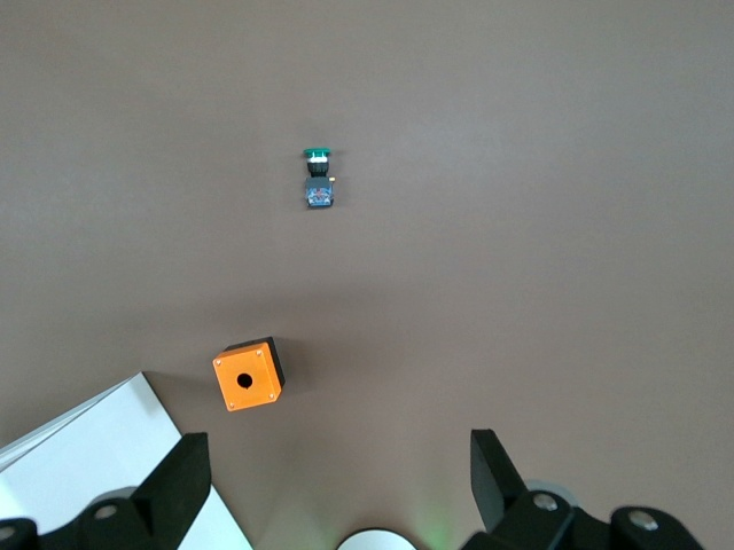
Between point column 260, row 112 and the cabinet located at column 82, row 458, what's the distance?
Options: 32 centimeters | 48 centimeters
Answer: 48 centimeters
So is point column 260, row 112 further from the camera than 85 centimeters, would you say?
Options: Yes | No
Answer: No
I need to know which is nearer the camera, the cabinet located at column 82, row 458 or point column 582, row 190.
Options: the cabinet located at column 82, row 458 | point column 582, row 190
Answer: the cabinet located at column 82, row 458
